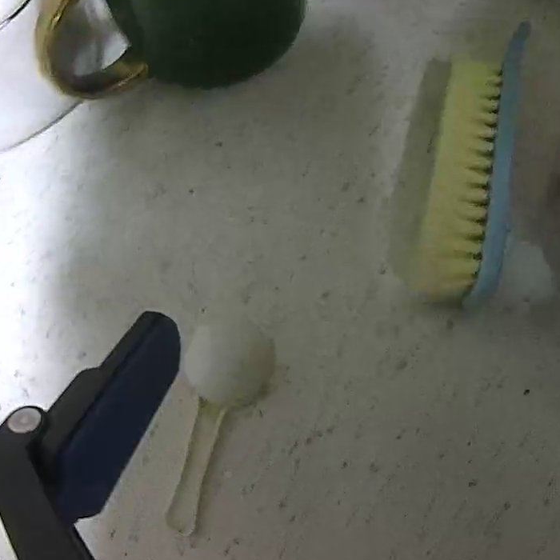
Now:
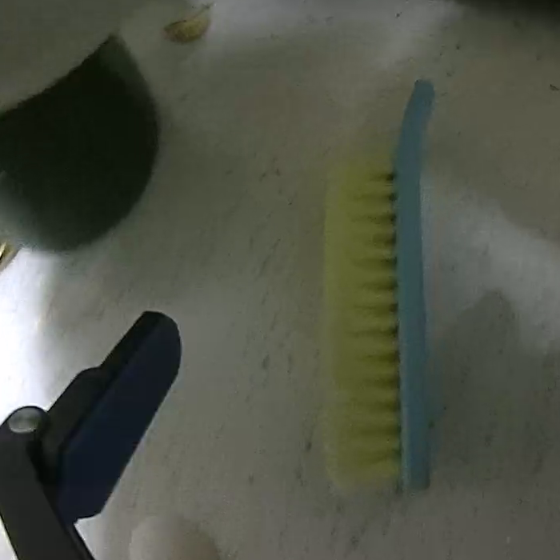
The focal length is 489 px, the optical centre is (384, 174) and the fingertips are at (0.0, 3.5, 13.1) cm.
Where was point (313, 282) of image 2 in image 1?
[414, 147]
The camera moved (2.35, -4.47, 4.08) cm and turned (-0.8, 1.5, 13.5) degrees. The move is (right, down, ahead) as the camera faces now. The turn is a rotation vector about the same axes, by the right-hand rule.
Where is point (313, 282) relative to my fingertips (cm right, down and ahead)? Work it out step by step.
Same point in image 1: (414, 147)
Lens distortion: small
Corrected for the turn = (414, 147) rotated by (0.8, -1.5, -13.5) degrees = (393, 135)
Disparity in y = 135 - 282 = -147 px
Pixels from centre = 135 - 174 = -39 px
Depth = (focal length * move down - pixels from centre * move ahead) / disparity = (489 * (-4.47) - (-39) * 4.08) / (-147) = (-2185.83 - (-159.12)) / (-147) = -2026.71 / (-147) = 13.8 cm
Right of the camera = (x - centre x) * depth / focal length = (313 - 384) * 13.8 / 489 = -2.0 cm
Down from the camera = (y - centre y) * depth / focal length = (282 - 174) * 13.8 / 489 = 3.0 cm
From the fingertips = (right, down, depth) - fingertips = (-2.0, 3.0, 13.8) - (0.0, 3.5, 13.1) = (-2.0, -0.5, 0.7) cm
Would closing now pinch that exact spot? maybe
